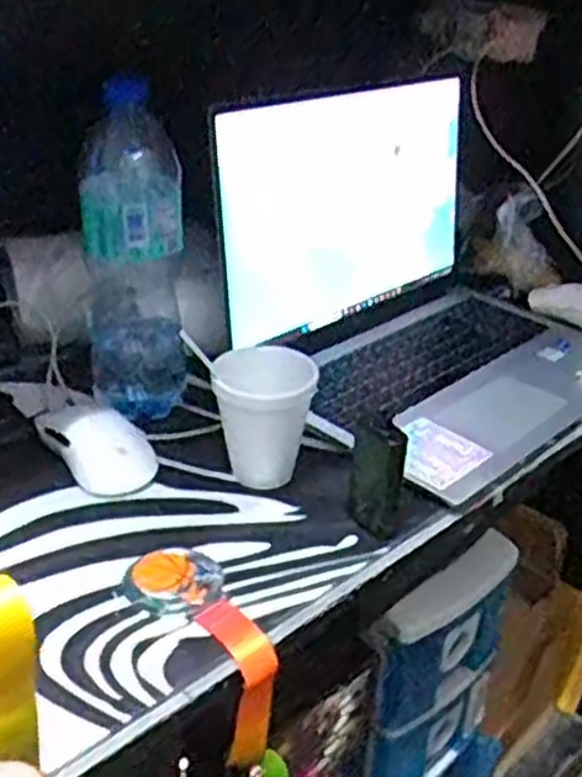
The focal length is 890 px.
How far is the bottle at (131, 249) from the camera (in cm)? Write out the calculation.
Opposite edges: (125, 75), (138, 422)
Physical size ≈ 27.9 cm
Apparent size = √((138 - 125)² + (422 - 75)²) = 347 px
Depth = focal length · physical size / apparent size = 890 · 27.9 / 347 = 71.6 cm
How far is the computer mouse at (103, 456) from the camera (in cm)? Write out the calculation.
Opposite edges: (68, 405), (138, 491)
Physical size ≈ 8.6 cm
Apparent size = √((138 - 68)² + (491 - 405)²) = 111 px
Depth = focal length · physical size / apparent size = 890 · 8.6 / 111 = 69.0 cm
